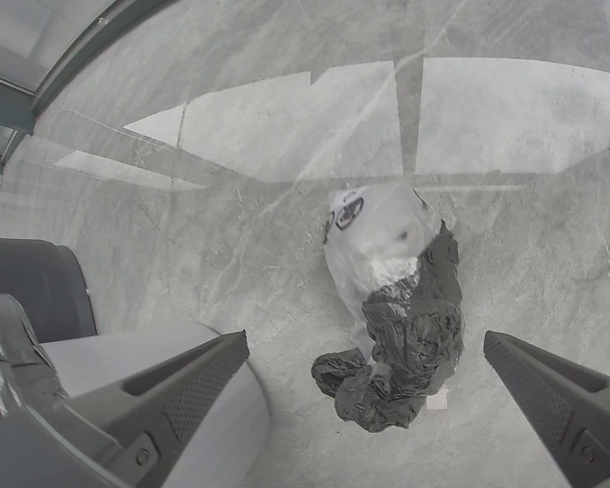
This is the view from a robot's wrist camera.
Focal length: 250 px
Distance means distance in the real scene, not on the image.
Next, the distance between point 200,279 and point 281,253.
Answer: They're about 107mm apart.
What's the distance from my viewpoint to point 133,223?
Answer: About 328mm from the camera.
Tell me how far into the scene point 424,387 sits, measured from the camera.
Answer: About 116mm.
